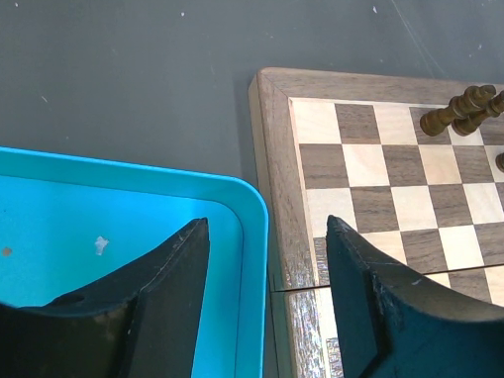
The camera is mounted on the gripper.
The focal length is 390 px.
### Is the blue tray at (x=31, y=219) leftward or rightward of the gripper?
Left, no doubt.

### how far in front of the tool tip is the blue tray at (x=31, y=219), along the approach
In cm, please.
Roughly 3.5 cm ahead of the tips.

